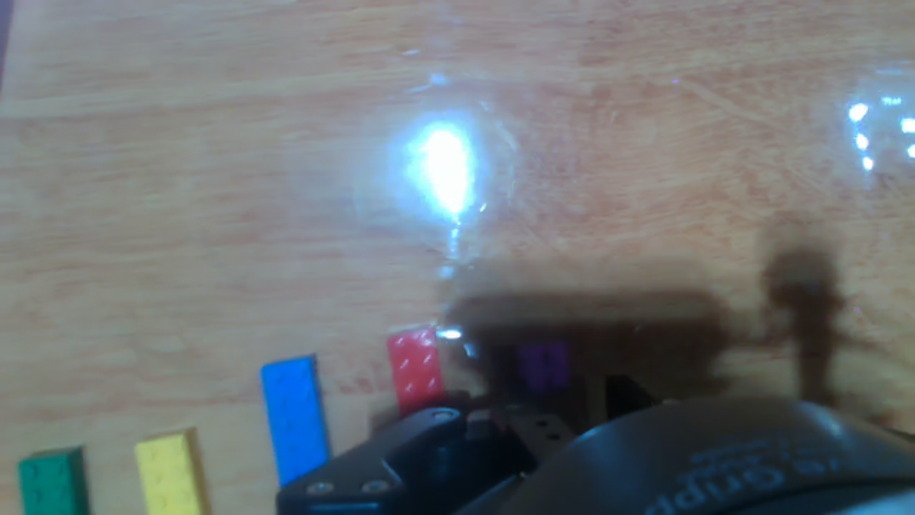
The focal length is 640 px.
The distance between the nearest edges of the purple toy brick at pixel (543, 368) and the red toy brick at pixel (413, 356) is 2.7cm.
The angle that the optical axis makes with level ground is 89 degrees.
